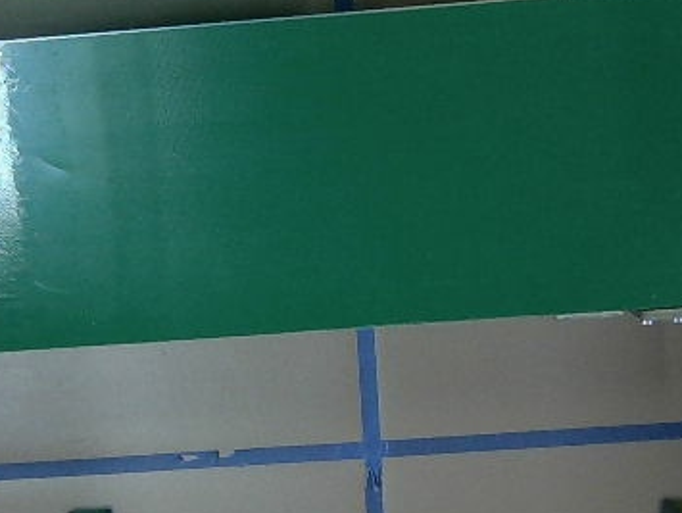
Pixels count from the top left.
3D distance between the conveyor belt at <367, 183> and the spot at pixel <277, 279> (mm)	63
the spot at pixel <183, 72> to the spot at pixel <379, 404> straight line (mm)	221
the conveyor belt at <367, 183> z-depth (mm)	421
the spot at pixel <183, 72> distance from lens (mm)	413
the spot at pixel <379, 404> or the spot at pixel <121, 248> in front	spot at pixel <121, 248>
